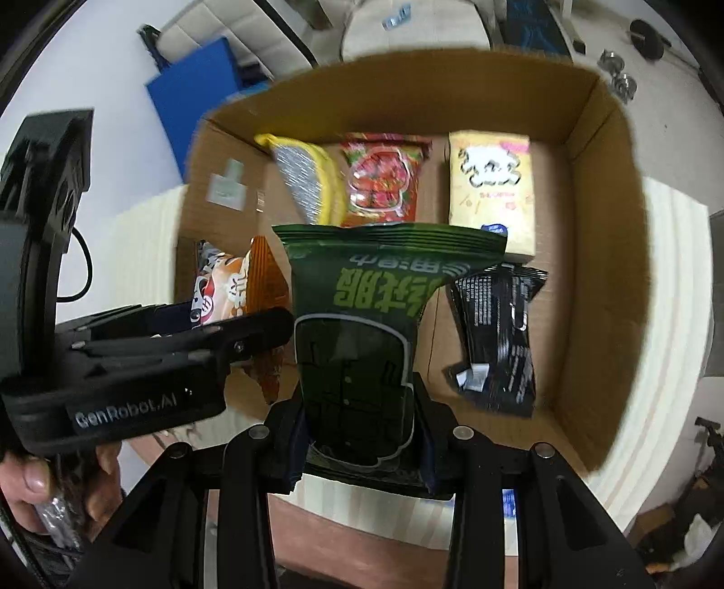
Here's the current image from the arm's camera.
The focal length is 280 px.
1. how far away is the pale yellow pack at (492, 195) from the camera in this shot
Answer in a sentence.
That's 16.8 cm.
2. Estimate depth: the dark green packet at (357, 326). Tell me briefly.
Estimated at 7.9 cm.
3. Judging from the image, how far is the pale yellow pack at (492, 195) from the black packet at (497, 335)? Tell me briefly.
Best guess: 10.9 cm.
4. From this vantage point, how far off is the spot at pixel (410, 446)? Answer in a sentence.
The spot at pixel (410, 446) sits about 8.5 cm away.
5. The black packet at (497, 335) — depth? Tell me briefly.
About 20.5 cm from the camera.
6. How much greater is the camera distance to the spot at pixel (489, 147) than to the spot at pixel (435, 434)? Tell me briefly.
by 9.2 cm
